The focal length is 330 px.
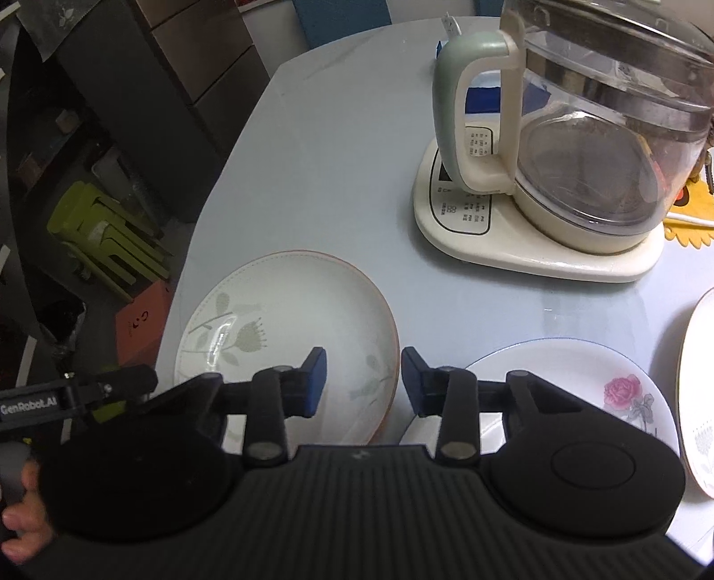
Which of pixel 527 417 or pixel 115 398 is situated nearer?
pixel 527 417

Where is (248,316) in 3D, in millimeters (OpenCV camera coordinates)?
(-101, 40, 283)

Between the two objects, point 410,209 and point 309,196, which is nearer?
point 410,209

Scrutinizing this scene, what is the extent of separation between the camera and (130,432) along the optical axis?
0.051 meters

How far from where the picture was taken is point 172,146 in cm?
116.2

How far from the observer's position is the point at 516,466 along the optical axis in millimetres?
47

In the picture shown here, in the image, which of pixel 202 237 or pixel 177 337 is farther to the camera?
pixel 202 237

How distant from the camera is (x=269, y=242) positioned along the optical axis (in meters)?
0.343

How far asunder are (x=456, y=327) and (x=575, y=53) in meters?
0.204

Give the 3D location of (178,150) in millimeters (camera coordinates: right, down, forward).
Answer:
(-775, -521, 1181)

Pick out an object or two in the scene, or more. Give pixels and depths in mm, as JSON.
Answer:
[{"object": "rose plate", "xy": [580, 384], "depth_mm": 164}]

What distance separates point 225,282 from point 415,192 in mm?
184

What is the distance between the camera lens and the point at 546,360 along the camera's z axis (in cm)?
16.8

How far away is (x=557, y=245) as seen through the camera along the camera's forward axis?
219 millimetres

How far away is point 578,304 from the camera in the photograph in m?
0.224

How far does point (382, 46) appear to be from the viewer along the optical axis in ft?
1.961

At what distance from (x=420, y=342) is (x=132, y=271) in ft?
4.939

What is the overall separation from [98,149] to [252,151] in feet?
6.768
